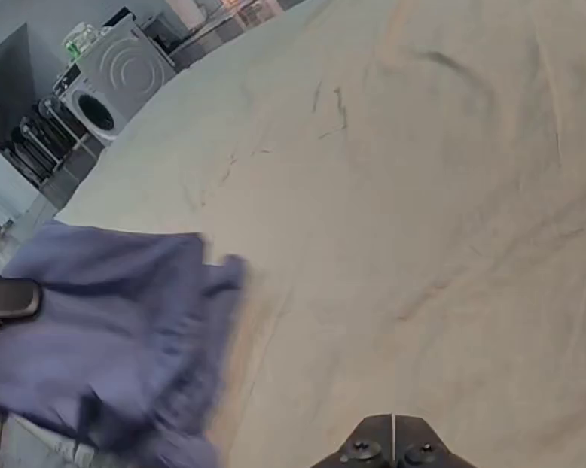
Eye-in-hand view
Tell me the distance from the viewpoint to the point at (509, 54). Answer: Approx. 34.4 centimeters
Which is farther out, the point at (222, 395) or the point at (79, 16)? Answer: The point at (79, 16)
In three-dimensional space, how far apart are the point at (222, 395) and the point at (136, 457)? Answer: Approx. 8.9 centimeters
Who's closer to the camera, the point at (535, 174) or the point at (136, 457)? Answer: The point at (535, 174)
What is the true 3D distance from the point at (445, 205) to the point at (79, 16)? Answer: Approx. 836.0 centimeters
Tell me how far it is between the point at (509, 54) and the point at (535, 174). Answer: Approx. 17.3 centimeters
